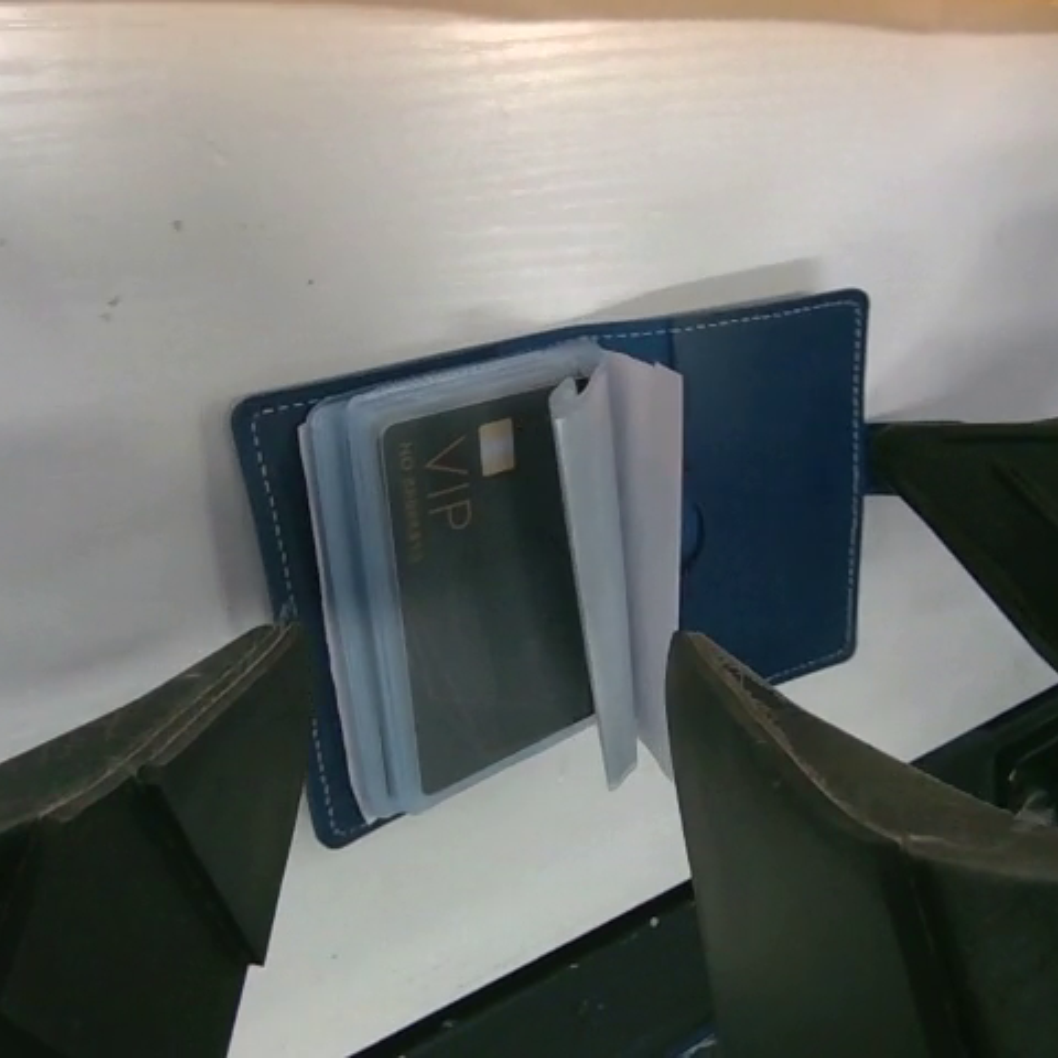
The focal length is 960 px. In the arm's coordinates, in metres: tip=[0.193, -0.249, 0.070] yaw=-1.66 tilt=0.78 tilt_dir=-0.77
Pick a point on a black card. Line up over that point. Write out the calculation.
Black card: pixel (472, 472)
Where the gripper would land: (359, 556)
Offset right in the picture ≈ 0.026 m
Offset up in the picture ≈ 0.014 m
Picture right, in the arm's axes = (cos(yaw), sin(yaw)) = (cos(-1.66), sin(-1.66)) = (-0.089, -0.996)
Picture up, in the arm's axes = (-sin(yaw), cos(yaw)) = (0.996, -0.089)
Move = offset right * picture right + offset up * picture up = 0.026 * (-0.089, -0.996) + 0.014 * (0.996, -0.089) = (0.012, -0.027) m
New position = tip + move = (0.193, -0.249) + (0.012, -0.027) = (0.205, -0.276) m
Length of the move = sqrt(0.012^2 + (-0.027)^2) = 0.030 m
Lined up before the move (within 0.02 m)? 0.030 >= 0.02, so no
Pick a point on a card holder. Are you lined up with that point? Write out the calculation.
Card holder: pixel (765, 358)
Where the gripper would land: (359, 556)
Offset right in the picture ≈ 0.106 m
Offset up in the picture ≈ 0.033 m
Picture right, in the arm's axes = (cos(yaw), sin(yaw)) = (cos(-1.66), sin(-1.66)) = (-0.089, -0.996)
Picture up, in the arm's axes = (-sin(yaw), cos(yaw)) = (0.996, -0.089)
Move = offset right * picture right + offset up * picture up = 0.106 * (-0.089, -0.996) + 0.033 * (0.996, -0.089) = (0.023, -0.109) m
New position = tip + move = (0.193, -0.249) + (0.023, -0.109) = (0.216, -0.358) m
Length of the move = sqrt(0.023^2 + (-0.109)^2) = 0.111 m
Lined up (within 0.02 m)? 0.111 >= 0.02, so no
